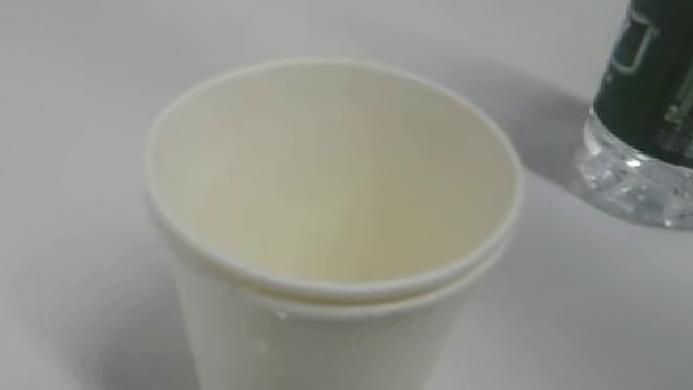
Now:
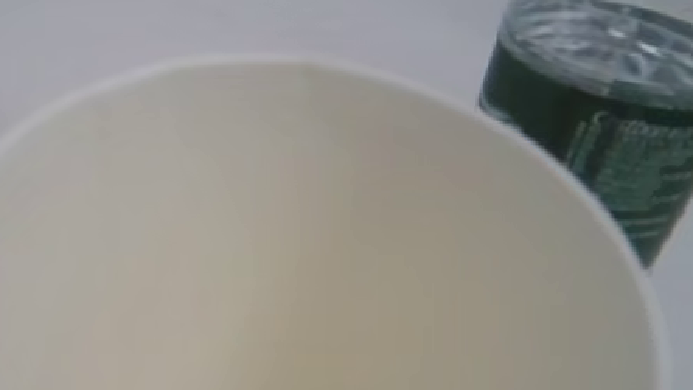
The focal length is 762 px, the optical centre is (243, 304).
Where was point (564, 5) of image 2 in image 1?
out of view
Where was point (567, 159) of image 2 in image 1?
out of view
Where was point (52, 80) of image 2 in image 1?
[258, 1]
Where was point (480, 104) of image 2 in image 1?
[629, 13]
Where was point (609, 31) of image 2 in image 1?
out of view
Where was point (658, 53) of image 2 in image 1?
out of view
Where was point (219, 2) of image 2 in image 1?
out of view
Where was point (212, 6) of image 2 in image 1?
out of view
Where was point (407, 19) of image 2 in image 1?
out of view
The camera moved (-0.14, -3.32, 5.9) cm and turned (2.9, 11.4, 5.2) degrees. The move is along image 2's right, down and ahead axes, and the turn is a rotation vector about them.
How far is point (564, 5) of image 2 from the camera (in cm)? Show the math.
Same point in image 1: out of view, so can't triangulate
Depth by eye ≈ 19.3 cm
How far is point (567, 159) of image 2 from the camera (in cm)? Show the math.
Same point in image 1: out of view, so can't triangulate
Depth by eye ≈ 19.0 cm
